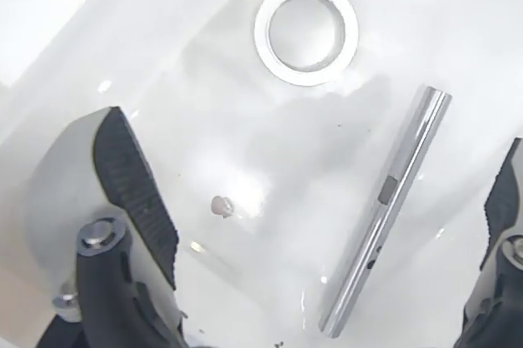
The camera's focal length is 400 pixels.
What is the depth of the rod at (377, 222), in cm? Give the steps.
Actual size ~ 15.7 cm
Edge pixels: (327, 335), (438, 89)
Size in the image = sqrt((438 - 327)**2 + (335 - 89)**2) = 270 px
Depth = focal length * actual size / size in the image = 400 * 15.7 / 270 = 23.3 cm
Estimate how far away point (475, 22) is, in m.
0.210
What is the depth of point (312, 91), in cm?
21.1
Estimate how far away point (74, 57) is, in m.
0.195
